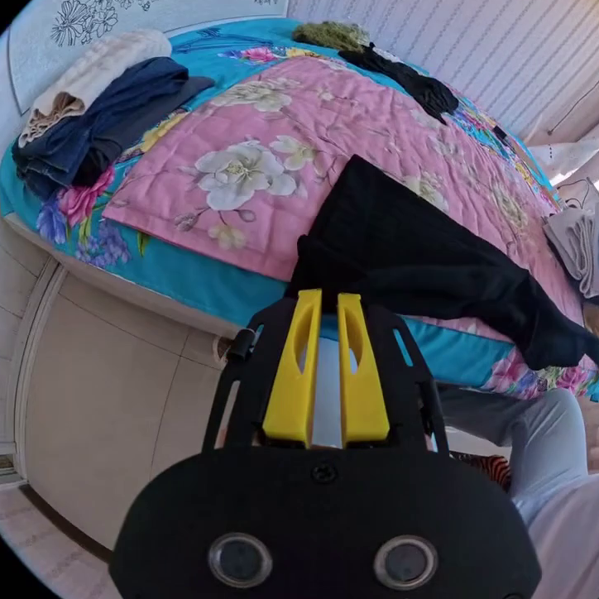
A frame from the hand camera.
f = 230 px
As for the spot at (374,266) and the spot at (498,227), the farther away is the spot at (498,227).
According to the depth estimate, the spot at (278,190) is 13.0 inches from the camera.
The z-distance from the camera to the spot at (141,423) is 29.5 inches.
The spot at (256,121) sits 14.9 inches from the camera.
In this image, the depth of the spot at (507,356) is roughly 14.9 inches.
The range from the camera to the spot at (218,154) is 13.0 inches.
